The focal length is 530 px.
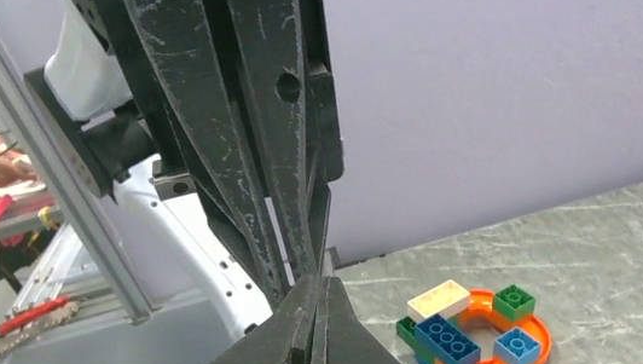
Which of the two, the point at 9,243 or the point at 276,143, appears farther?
the point at 9,243

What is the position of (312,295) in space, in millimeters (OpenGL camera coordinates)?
(-2, -27, -123)

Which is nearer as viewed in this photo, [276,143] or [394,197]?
[276,143]

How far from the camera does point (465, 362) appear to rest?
0.49m

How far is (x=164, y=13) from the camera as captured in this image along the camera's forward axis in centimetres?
15.5

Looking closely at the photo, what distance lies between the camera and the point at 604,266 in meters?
0.62

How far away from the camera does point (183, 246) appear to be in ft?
1.56

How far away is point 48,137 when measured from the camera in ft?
2.13

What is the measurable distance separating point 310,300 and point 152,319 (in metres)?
0.72

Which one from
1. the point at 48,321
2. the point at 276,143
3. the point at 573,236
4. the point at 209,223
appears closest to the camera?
the point at 276,143

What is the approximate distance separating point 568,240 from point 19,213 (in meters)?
1.15

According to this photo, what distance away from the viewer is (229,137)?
16.3 centimetres

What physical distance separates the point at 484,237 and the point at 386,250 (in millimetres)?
152

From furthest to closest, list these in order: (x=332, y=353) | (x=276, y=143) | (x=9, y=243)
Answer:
(x=9, y=243)
(x=276, y=143)
(x=332, y=353)

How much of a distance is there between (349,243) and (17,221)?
82.1 cm

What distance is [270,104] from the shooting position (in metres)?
0.16

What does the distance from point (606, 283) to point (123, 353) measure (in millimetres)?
631

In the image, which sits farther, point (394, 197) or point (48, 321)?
point (48, 321)

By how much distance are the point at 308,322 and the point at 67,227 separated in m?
1.19

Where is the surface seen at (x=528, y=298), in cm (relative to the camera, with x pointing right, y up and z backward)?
(22.0, -12.3, -54.1)

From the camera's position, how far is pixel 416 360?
0.57 metres

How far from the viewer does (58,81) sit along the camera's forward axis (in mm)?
449

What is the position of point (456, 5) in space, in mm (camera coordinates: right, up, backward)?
(165, 215, -652)
